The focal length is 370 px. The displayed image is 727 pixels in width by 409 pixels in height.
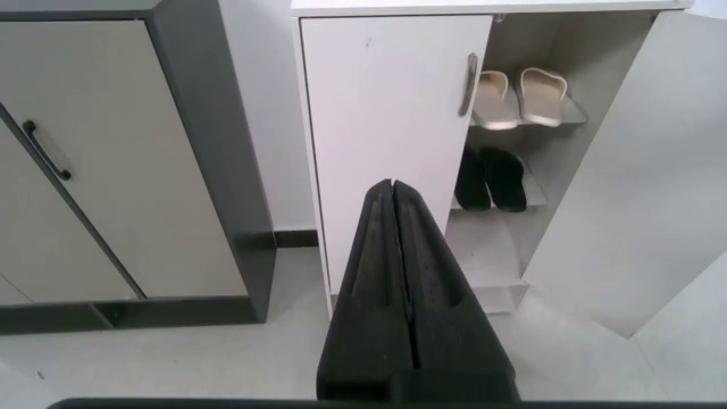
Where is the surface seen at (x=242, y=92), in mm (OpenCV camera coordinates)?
(-255, -257, 816)

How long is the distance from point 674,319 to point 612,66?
80.7cm

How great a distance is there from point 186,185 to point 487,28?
512 mm

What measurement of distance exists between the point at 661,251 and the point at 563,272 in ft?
0.637

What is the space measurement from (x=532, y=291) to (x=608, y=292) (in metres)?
0.296

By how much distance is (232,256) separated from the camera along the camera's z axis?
30.30 inches

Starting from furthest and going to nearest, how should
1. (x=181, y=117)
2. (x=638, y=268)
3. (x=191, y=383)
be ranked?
(x=191, y=383)
(x=638, y=268)
(x=181, y=117)

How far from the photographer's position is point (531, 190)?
2.755 ft

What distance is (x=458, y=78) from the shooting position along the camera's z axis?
51.7 centimetres

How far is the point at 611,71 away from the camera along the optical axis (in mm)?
585

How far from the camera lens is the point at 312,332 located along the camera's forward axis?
98.8cm

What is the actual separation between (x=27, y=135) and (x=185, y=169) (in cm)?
21.9

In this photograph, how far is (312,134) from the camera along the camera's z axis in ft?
1.829

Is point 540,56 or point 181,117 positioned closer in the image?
point 181,117

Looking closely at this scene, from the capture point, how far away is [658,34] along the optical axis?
49.6cm

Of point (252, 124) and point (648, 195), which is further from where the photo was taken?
point (252, 124)

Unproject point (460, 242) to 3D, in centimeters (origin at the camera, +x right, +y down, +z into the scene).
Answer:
(26.8, 8.5, 100.2)

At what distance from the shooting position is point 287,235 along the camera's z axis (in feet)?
3.763

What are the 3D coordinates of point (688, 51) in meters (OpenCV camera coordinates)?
(0.429, -0.208, 0.486)

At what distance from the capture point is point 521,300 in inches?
37.98

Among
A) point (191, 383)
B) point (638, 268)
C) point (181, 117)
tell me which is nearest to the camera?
point (181, 117)

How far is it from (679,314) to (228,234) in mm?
1183
